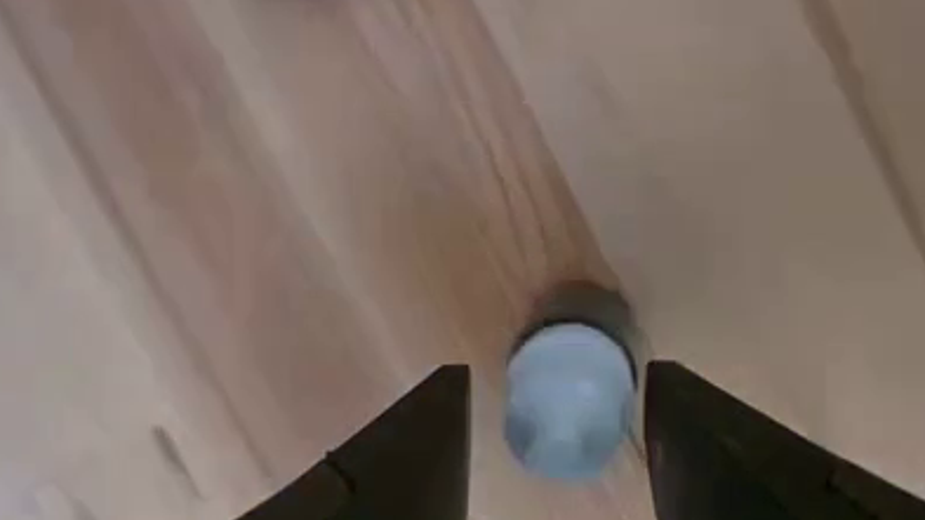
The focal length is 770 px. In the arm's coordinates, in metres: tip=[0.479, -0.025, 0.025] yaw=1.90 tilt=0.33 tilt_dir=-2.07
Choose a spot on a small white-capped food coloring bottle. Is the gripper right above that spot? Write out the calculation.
Small white-capped food coloring bottle: at (573, 396)
Spot straight below the gripper: (563, 401)
Offset right in the image ≈ 0.002 m
Offset up in the image ≈ 0.003 m
Image right, in the arm's axes = (cos(yaw), sin(yaw)) = (cos(1.90), sin(1.90)) = (-0.323, 0.946)
Image up, in the arm's axes = (-sin(yaw), cos(yaw)) = (-0.946, -0.323)
Move = offset right × image right + offset up × image up = 0.002 × (-0.323, 0.946) + 0.003 × (-0.946, -0.323) = (-0.003, 0.001) m
Target = tip + move = (0.479, -0.025) + (-0.003, 0.001) = (0.476, -0.024) m
Distance to move = √((-0.003)² + 0.001²) = 0.003 m
Lined up (within 0.02 m)? 0.003 < 0.02, so yes
